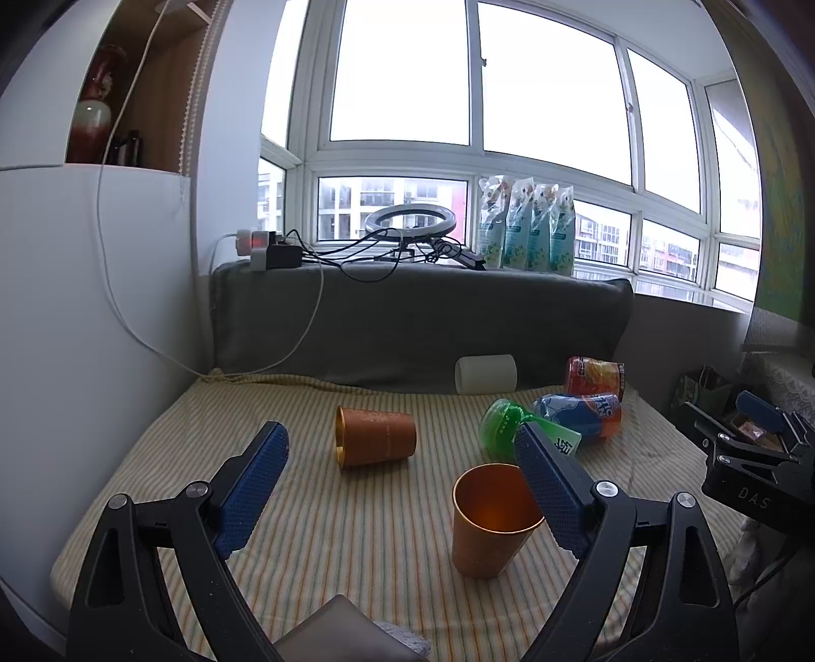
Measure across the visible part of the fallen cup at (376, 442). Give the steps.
True span ≈ 6.0 cm
Edge pixels: (376, 411), (376, 464)
Span in pixels = 464 − 411 = 53 px
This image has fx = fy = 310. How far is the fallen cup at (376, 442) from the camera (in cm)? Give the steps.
Depth = focal length × true span / span in pixels = 310 × 6.0 / 53 = 35.1 cm
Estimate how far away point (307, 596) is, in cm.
17.8
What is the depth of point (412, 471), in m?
0.34
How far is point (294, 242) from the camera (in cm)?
54.8
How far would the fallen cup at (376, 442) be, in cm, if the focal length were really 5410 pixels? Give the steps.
Depth = focal length × true span / span in pixels = 5410 × 6.0 / 53 = 612.5 cm
